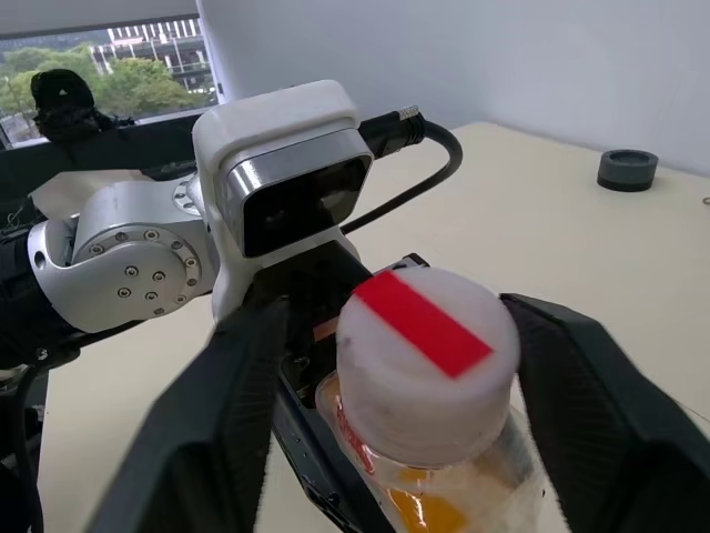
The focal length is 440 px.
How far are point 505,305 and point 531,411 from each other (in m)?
0.023

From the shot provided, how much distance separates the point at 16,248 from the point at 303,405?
0.520 ft

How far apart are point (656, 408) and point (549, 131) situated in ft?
2.604

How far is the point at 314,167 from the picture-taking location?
0.120m

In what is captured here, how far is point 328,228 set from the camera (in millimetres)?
165

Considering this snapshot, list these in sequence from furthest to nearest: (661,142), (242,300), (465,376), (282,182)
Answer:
(661,142) → (242,300) → (282,182) → (465,376)

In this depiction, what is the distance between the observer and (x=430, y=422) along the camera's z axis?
8.3cm

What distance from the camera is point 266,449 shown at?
0.079 meters

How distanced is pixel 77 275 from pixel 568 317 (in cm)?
19.0

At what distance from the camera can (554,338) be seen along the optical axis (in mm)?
76

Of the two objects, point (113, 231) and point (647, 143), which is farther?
point (647, 143)

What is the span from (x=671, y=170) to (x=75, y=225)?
0.704m

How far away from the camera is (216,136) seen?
116 mm

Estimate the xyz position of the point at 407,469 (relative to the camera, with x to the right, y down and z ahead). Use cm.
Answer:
(1.3, 4.5, 9.8)

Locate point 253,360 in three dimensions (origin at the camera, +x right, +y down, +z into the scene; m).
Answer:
(-0.016, 0.015, 0.075)

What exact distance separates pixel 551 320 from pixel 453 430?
0.028 m

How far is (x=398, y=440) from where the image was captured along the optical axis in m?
0.088

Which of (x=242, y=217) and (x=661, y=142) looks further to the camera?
(x=661, y=142)

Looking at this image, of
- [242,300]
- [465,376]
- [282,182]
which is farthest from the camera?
[242,300]

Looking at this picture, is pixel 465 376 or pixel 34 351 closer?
pixel 465 376

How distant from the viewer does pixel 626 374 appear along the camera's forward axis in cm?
6.6

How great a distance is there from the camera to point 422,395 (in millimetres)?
82

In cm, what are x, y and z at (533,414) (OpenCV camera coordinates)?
(3.5, 2.8, 8.4)
